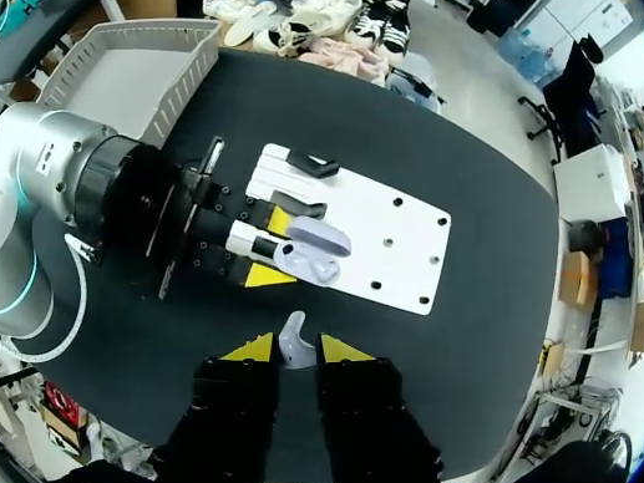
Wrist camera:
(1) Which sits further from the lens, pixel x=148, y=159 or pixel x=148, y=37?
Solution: pixel x=148, y=37
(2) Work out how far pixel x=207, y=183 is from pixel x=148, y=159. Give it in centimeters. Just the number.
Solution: 5.4
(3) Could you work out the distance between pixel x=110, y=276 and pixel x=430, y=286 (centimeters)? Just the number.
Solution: 46.8
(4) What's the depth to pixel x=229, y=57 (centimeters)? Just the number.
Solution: 35.9
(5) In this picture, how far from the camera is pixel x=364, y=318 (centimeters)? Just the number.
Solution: 34.4
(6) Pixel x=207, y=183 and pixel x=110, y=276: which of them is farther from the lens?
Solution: pixel x=110, y=276
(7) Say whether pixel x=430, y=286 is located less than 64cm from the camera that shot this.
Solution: yes
